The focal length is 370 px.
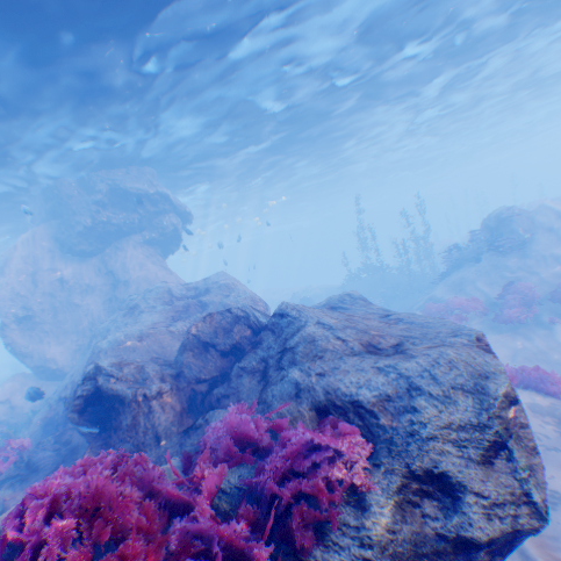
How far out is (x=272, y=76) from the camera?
53.9ft

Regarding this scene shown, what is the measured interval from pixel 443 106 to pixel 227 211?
2377cm

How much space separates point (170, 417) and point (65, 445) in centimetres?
530

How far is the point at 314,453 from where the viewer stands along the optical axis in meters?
3.90

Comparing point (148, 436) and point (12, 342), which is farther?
point (12, 342)

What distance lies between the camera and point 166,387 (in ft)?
22.5

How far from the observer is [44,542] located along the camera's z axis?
8.13ft

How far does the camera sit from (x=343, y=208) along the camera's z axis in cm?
7240

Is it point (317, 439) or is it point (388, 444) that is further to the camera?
point (388, 444)

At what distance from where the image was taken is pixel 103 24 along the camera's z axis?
10849 mm

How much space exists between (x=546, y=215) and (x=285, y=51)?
15206 mm

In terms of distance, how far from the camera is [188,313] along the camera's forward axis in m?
14.3

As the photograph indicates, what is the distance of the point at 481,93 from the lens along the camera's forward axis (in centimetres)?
2729

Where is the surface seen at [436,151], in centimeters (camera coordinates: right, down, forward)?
(1715, -1408, 4321)

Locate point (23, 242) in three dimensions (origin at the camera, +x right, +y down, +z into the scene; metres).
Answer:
(-14.09, -2.04, 19.96)

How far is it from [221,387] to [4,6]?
34.8 feet

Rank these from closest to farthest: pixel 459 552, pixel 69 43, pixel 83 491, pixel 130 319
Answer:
pixel 83 491 → pixel 459 552 → pixel 69 43 → pixel 130 319

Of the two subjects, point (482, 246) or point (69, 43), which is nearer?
point (69, 43)

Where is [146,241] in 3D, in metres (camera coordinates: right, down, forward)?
(-7.77, -2.21, 21.42)

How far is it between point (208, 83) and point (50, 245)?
1251cm

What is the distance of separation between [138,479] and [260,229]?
65.8 meters

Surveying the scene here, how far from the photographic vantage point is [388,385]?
4.91 m

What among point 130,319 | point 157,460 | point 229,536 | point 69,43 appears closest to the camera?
point 229,536
